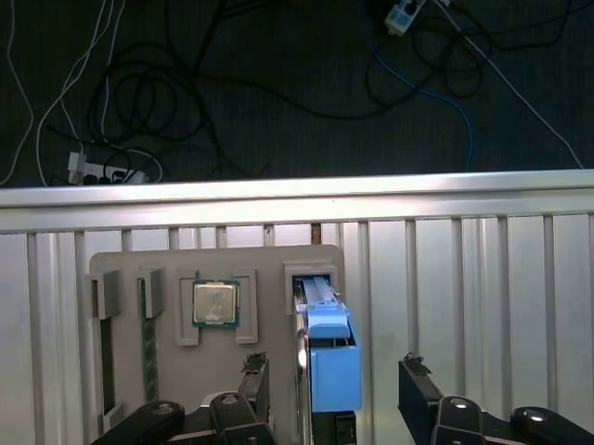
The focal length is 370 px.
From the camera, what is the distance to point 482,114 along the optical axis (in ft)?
3.746

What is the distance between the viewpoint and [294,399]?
30.0 cm

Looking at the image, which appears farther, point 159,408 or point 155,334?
point 155,334

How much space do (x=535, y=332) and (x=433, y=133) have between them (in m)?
0.936

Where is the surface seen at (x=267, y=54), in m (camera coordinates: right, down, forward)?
(-0.089, -0.529, 1.116)

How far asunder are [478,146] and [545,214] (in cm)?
93.6

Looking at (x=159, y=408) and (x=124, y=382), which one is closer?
(x=159, y=408)

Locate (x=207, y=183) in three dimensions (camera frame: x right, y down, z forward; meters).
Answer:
(-0.075, -0.037, 0.306)

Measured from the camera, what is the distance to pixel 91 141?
1.118 meters

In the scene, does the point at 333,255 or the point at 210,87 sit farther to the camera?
the point at 210,87

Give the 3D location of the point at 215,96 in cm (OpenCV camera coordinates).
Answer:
(-24.8, -39.8, 111.7)

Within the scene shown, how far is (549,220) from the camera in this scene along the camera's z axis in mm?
313

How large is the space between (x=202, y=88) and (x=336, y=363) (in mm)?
1121

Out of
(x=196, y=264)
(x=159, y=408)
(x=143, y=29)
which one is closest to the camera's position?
(x=159, y=408)

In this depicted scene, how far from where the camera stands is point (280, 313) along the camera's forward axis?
0.300m

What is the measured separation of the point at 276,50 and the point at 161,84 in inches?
14.35

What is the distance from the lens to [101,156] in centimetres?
111.7

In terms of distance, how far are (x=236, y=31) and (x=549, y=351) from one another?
1.140 metres

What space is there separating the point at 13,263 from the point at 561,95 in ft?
4.731

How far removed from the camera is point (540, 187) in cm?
31.0

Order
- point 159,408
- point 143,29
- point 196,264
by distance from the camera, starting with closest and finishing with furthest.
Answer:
point 159,408 < point 196,264 < point 143,29

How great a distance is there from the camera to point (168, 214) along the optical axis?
30.7cm

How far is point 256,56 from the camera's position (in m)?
1.116
